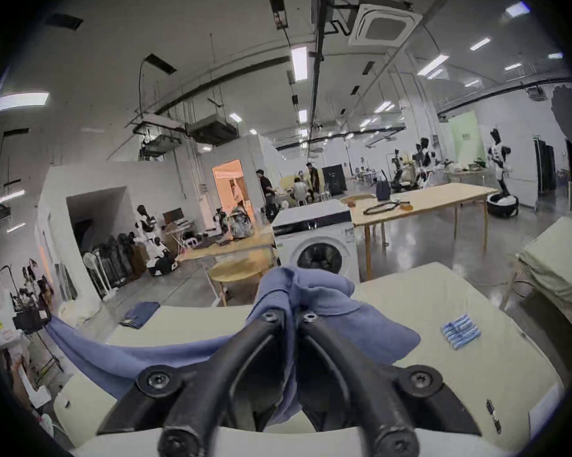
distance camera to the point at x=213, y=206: 6.47m
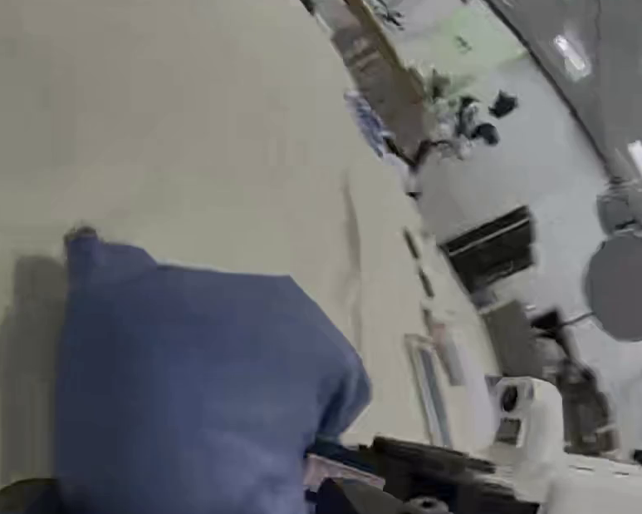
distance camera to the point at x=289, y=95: 0.55m
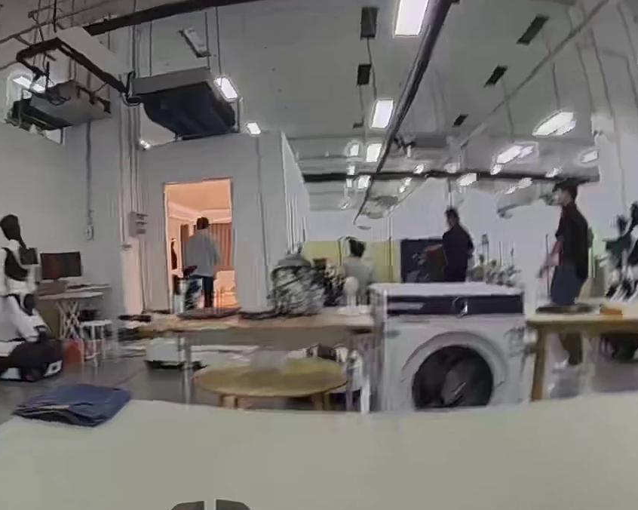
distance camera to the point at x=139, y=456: 0.76m
